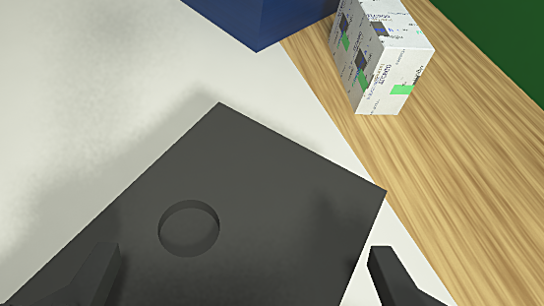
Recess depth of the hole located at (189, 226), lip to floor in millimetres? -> 7 mm
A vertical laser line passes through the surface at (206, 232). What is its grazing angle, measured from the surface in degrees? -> 90°
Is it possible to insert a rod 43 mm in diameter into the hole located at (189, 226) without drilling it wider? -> No
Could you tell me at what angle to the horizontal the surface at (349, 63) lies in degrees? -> 90°
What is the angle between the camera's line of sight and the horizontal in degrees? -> 51°
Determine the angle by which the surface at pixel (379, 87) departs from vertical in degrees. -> 0°
